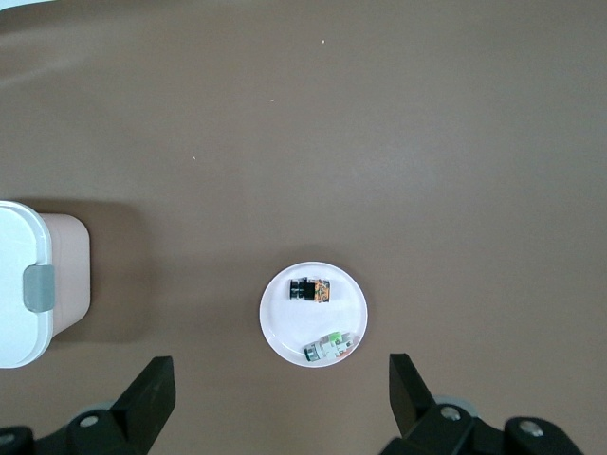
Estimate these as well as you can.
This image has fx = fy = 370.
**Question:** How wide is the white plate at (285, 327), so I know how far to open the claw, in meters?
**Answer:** 0.186 m

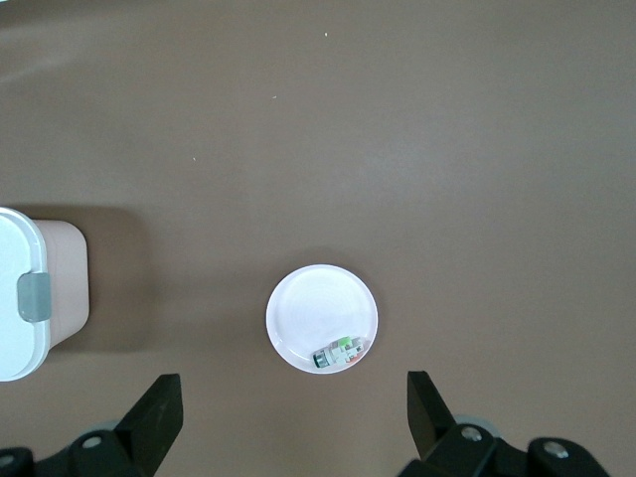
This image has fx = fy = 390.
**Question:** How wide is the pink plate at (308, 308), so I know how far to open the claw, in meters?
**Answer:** 0.186 m

